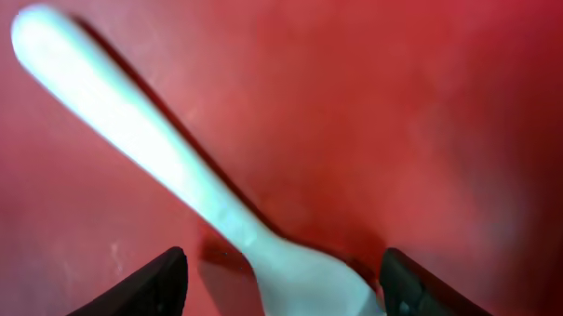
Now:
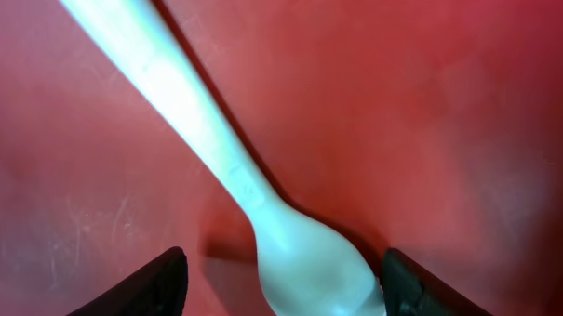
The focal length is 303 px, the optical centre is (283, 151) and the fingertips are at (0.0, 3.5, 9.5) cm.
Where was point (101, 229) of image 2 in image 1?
[93, 272]
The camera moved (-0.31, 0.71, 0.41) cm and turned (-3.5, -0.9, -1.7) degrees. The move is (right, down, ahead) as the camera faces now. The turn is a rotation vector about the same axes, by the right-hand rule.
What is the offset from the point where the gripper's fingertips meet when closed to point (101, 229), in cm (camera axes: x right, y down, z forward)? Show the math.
Match in image 1: (93, 272)
Lens distortion: small
With the camera's turn undone = (93, 272) rotated by (3.5, 0.9, 1.7) degrees = (100, 245)
Parallax in y = 245 - 229 = 16 px
Pixels from centre = 245 - 151 = 94 px
Depth = (focal length × move down - pixels from centre × move ahead) / parallax = (303 × 0.71 - 94 × 0.41) / 16 = (215.13 - 38.54) / 16 = 176.59 / 16 = 11.0 cm
Right of the camera = (x - centre x) × depth / focal length = (101 - 283) × 11.0 / 303 = -6.6 cm
Down from the camera = (y - centre y) × depth / focal length = (229 - 151) × 11.0 / 303 = 2.8 cm
From the fingertips = (right, down, depth) - fingertips = (-6.6, 2.8, 11.0) - (0.0, 3.5, 9.5) = (-6.6, -0.7, 1.5) cm
Between the fingers? no
